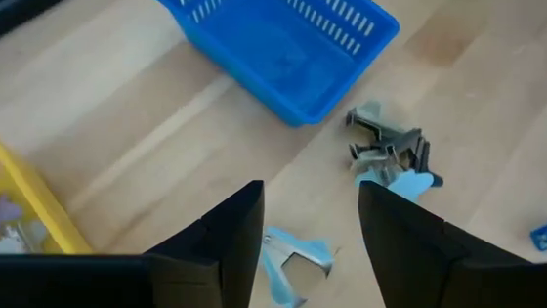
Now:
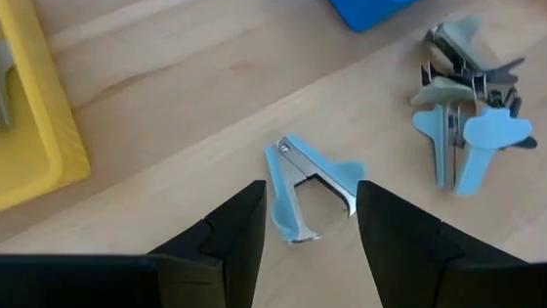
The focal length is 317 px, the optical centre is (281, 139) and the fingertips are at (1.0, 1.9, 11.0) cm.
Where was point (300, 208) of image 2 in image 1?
[290, 283]
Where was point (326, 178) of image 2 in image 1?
[302, 253]
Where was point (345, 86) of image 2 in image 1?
[298, 173]
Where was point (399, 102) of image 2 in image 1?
[342, 170]
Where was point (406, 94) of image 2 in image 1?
[345, 159]
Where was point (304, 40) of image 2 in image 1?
[259, 145]
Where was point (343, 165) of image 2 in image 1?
[311, 243]
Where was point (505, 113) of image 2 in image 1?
[411, 174]
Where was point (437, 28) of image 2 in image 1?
[353, 112]
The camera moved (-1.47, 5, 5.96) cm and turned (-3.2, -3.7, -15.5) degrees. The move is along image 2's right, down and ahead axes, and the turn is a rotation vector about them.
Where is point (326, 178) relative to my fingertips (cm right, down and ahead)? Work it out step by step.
In image 1: (302, 253)
Lens distortion: small
With the camera's turn undone = (302, 253) rotated by (3.2, 3.7, 15.5) degrees = (293, 238)
Shift in y = 238 − 178 = 60 px
Pixels from centre = 238 − 139 = 99 px
Depth = (focal length × move down − pixels from centre × move ahead) / shift = (317 × 5 − 99 × 5.96) / 60 = (1585 − 590.04) / 60 = 994.96 / 60 = 16.6 cm
Right of the camera = (x − centre x) × depth / focal length = (326 − 281) × 16.6 / 317 = 2.4 cm
Down from the camera = (y − centre y) × depth / focal length = (178 − 139) × 16.6 / 317 = 2.0 cm
From the fingertips = (right, down, depth) − fingertips = (2.4, 2.0, 16.6) − (1.0, 1.9, 11.0) = (1.4, 0.1, 5.6) cm
Between the fingers? no
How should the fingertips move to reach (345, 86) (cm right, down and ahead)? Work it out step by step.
In image 1: (298, 173)
Lens distortion: small
With the camera's turn undone = (298, 173) rotated by (3.2, 3.7, 15.5) degrees = (311, 162)
Shift in y = 162 − 86 = 76 px
Pixels from centre = 162 − 139 = 23 px
Depth = (focal length × move down − pixels from centre × move ahead) / shift = (317 × 5 − 23 × 5.96) / 76 = (1585 − 137.08) / 76 = 1447.92 / 76 = 19.1 cm
Right of the camera = (x − centre x) × depth / focal length = (345 − 281) × 19.1 / 317 = 3.9 cm
Down from the camera = (y − centre y) × depth / focal length = (86 − 139) × 19.1 / 317 = -3.2 cm
From the fingertips = (right, down, depth) − fingertips = (3.9, -3.2, 19.1) − (1.0, 1.9, 11.0) = (2.9, -5.1, 8.1) cm
Between the fingers? no
